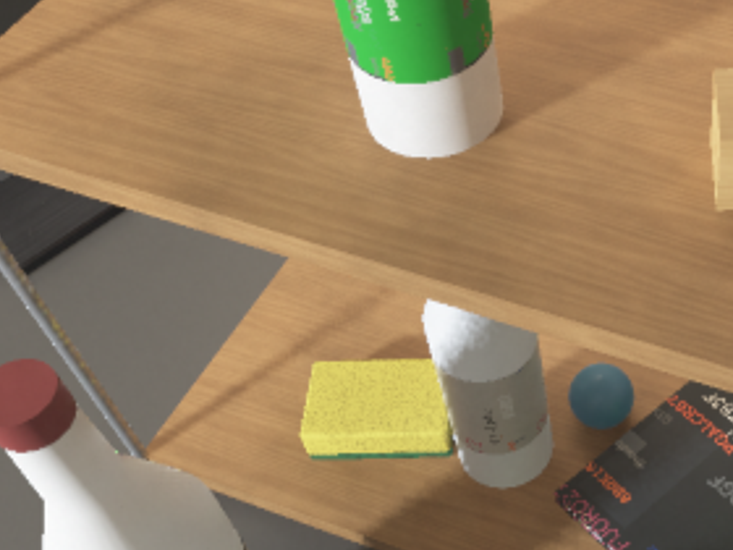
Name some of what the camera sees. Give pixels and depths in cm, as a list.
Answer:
- book (700, 496): 66.0 cm

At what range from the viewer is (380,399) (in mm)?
733

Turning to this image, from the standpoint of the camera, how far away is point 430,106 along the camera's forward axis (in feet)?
1.559

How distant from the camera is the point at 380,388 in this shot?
29.05 inches

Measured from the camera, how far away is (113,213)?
0.945m

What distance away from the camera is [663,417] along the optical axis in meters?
0.701

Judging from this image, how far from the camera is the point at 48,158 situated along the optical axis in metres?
0.538

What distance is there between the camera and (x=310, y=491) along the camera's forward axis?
73.3 centimetres
